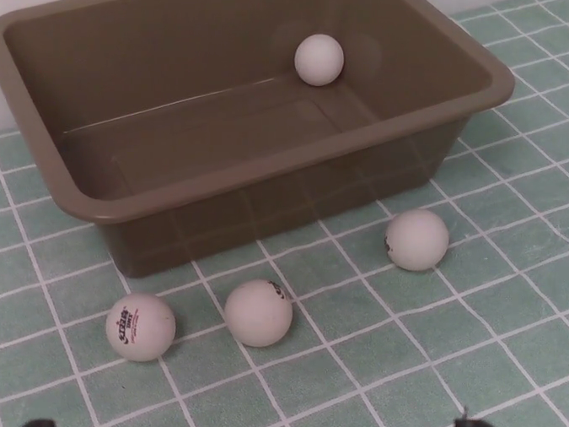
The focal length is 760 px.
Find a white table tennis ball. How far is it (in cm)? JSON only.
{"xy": [259, 304], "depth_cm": 43.0}
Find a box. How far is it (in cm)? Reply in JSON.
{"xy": [199, 154], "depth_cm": 57.3}
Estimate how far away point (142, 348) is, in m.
0.42
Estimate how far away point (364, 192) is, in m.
0.52
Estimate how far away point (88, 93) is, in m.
0.58
